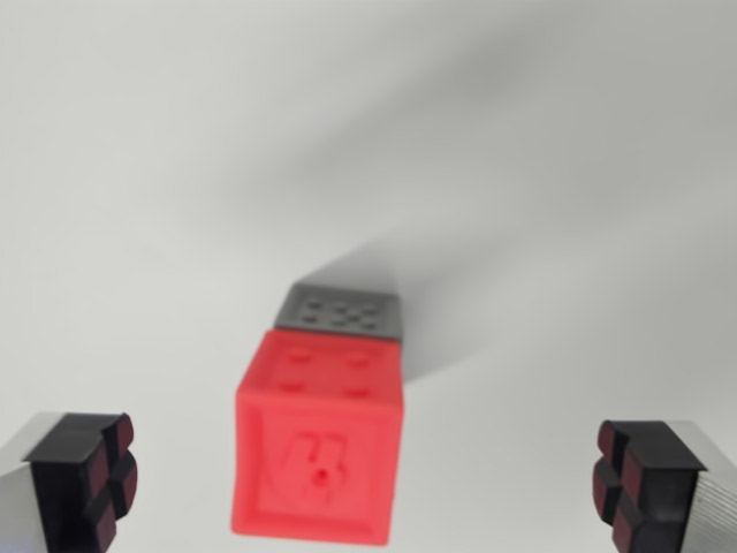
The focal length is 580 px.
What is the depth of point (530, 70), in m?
0.258
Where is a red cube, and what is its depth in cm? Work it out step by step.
Pixel: (318, 402)
Edge pixels: (237, 429), (399, 443)
Apparent size = sqrt((399 - 237)^2 + (443 - 429)^2) = 163 px
Actual size: about 5.2 cm
Distance = focal length * actual size / apparent size = 580 * 5.2 / 163 = 18.5 cm
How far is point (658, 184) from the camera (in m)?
0.271
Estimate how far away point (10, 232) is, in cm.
28.0
